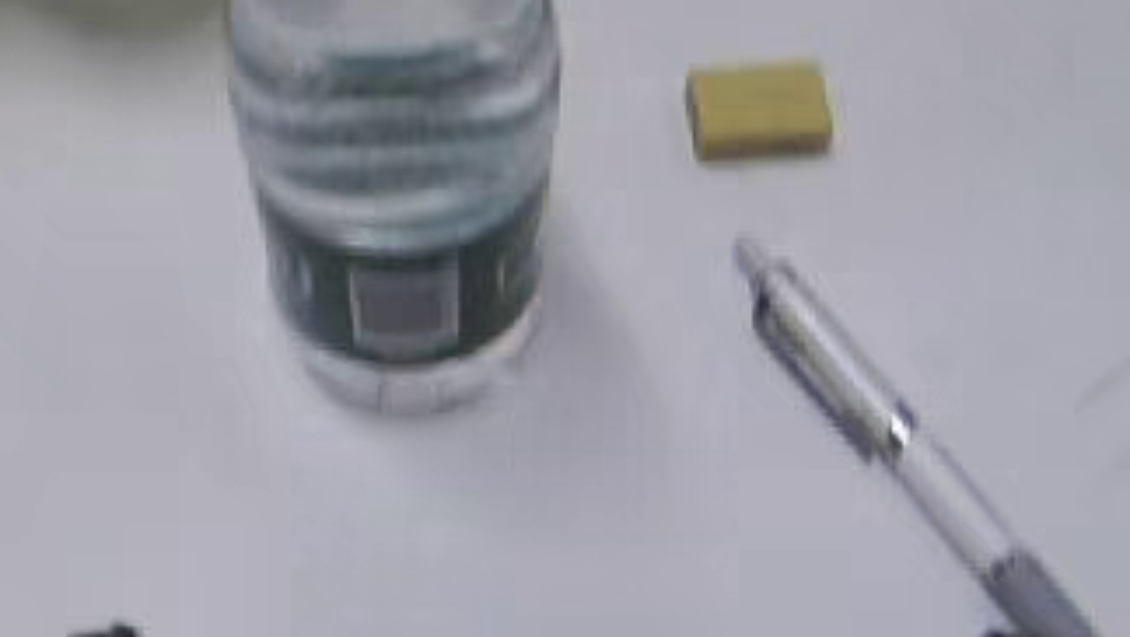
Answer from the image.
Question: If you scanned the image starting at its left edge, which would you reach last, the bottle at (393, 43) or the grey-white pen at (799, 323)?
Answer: the grey-white pen

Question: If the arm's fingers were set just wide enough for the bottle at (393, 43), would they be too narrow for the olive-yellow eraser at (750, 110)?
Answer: no

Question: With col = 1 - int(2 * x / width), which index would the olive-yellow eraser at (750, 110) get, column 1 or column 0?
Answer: column 0

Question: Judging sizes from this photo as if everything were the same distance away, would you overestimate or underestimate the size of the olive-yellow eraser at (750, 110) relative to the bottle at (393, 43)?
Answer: underestimate

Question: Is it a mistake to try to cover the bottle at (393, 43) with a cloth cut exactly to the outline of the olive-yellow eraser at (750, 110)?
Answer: yes

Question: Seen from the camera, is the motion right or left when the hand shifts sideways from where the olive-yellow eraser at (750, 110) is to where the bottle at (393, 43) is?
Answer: left

